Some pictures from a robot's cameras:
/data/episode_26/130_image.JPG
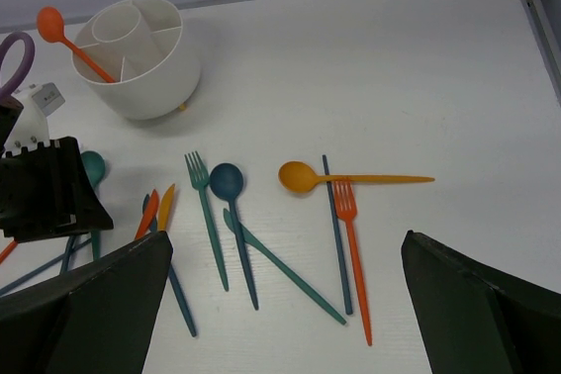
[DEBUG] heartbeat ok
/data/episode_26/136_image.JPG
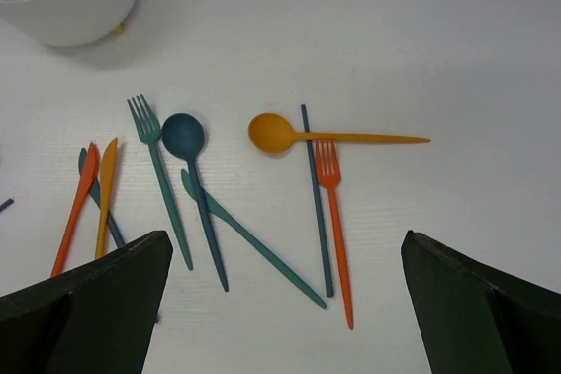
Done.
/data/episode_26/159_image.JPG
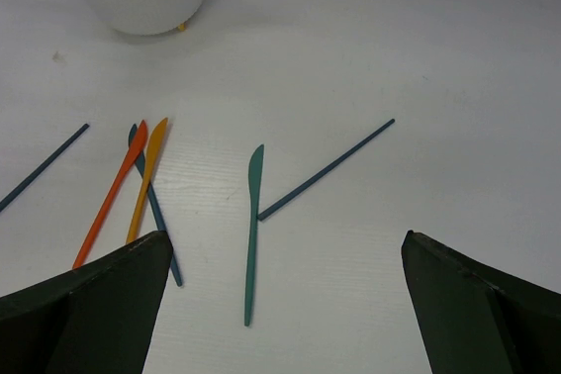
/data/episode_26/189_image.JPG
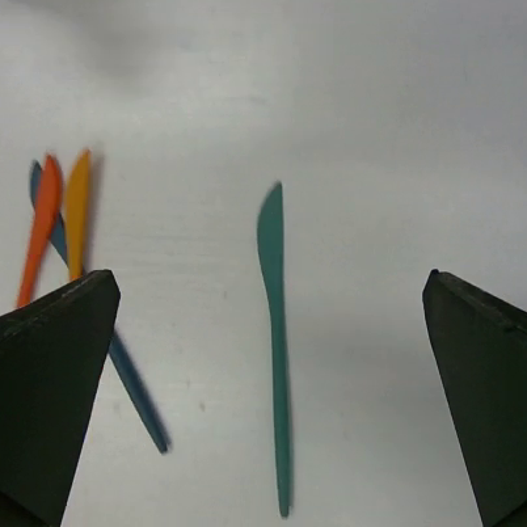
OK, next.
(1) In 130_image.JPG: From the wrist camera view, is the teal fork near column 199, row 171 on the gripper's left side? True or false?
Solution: true
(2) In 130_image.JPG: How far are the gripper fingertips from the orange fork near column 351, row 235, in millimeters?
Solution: roughly 283 mm
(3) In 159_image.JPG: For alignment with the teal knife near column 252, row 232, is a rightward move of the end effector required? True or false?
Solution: false
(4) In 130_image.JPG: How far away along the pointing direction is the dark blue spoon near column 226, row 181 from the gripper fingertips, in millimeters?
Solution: roughly 226 mm
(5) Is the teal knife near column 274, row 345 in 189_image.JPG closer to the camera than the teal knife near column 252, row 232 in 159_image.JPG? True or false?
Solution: true
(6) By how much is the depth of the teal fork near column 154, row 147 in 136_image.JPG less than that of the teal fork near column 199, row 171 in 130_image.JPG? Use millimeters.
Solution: 107 mm
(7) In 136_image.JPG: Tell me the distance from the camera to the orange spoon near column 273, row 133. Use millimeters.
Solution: roughly 375 mm
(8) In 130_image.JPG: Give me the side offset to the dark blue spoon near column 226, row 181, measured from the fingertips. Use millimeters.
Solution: 69 mm to the left
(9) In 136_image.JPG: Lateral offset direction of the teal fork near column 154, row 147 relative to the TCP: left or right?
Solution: left
